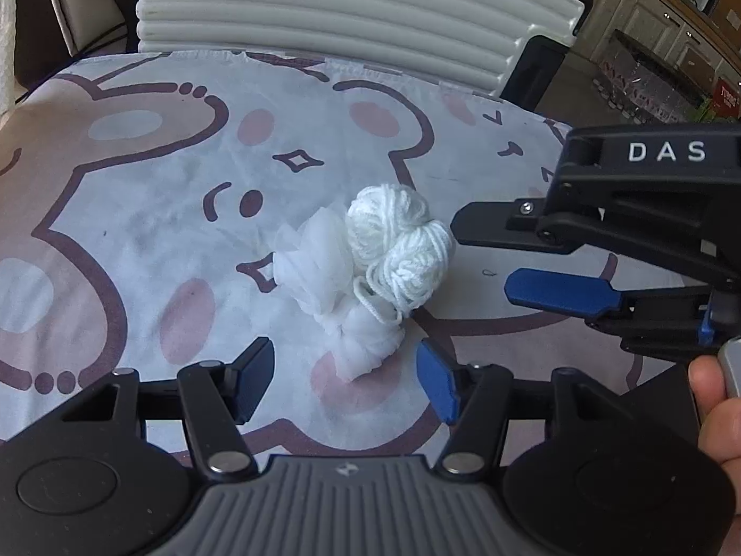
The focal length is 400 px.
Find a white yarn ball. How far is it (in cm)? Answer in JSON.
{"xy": [387, 210], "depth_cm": 19.3}
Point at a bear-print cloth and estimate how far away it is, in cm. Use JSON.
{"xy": [108, 234], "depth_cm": 22.0}
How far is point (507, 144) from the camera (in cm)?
37.1
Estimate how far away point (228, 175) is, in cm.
26.8
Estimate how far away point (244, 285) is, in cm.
22.0
